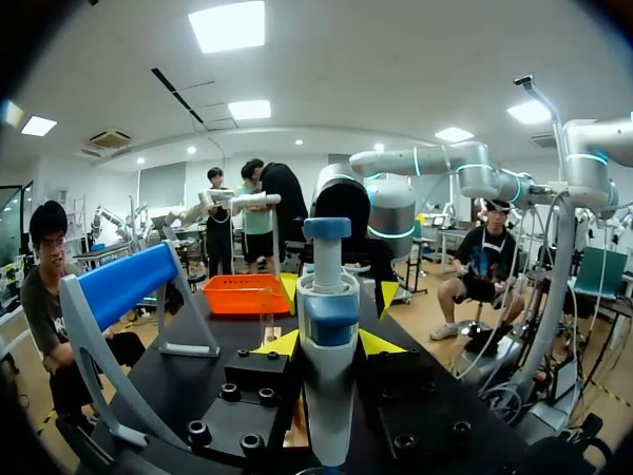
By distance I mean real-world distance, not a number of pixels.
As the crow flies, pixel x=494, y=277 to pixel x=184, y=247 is 2.91m.
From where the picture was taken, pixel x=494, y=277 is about 1.30m away.
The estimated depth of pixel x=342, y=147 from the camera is 4.87m.
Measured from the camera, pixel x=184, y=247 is 2.12m away.
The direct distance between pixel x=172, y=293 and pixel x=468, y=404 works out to 2.94m.
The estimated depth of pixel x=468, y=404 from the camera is 0.24m.
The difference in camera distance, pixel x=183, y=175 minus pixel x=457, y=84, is 3.15m.
